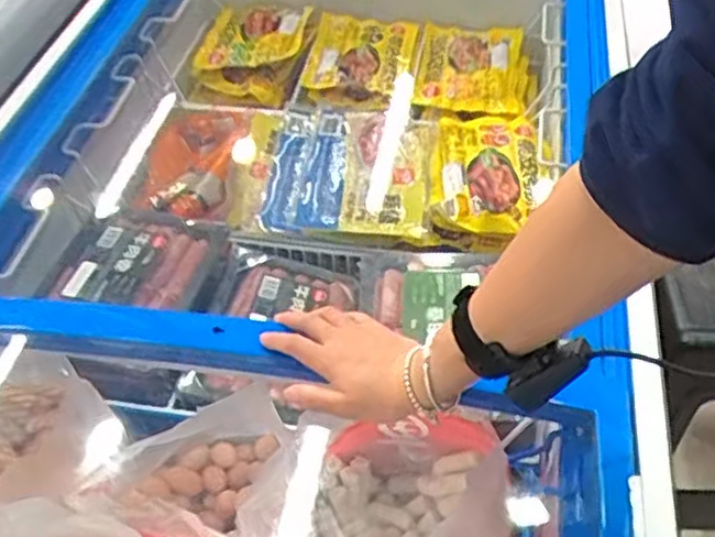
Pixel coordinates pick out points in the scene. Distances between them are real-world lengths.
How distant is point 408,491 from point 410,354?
0.282 metres

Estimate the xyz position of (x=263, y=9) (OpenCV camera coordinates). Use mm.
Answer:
(-165, -456, 1327)

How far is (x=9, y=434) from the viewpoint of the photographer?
30.66 inches

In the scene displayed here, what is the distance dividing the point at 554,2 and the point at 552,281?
935 millimetres

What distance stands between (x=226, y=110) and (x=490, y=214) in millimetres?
483

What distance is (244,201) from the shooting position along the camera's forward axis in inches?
41.67

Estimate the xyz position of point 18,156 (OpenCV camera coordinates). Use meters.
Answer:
(-0.394, -0.130, 0.876)

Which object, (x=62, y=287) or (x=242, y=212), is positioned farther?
(x=242, y=212)

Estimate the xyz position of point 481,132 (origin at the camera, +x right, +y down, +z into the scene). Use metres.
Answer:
(0.181, -0.198, 1.101)

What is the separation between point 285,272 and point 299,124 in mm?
307

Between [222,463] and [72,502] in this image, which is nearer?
[72,502]

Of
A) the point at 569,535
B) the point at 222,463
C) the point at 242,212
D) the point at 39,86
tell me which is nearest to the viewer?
the point at 569,535

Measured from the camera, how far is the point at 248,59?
1293 mm

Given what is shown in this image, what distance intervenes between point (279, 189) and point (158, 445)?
45.8cm

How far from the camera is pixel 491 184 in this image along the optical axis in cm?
102.1

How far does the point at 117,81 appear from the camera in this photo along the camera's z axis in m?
1.082

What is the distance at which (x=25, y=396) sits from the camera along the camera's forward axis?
30.58 inches

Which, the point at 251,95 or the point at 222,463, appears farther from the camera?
the point at 251,95

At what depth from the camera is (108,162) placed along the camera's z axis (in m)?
1.037

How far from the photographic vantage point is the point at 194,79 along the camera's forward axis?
1.269 meters

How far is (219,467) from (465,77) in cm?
80.5

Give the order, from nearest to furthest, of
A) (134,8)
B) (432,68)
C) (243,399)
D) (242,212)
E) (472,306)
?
(472,306), (243,399), (242,212), (134,8), (432,68)

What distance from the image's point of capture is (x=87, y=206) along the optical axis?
94.9 cm
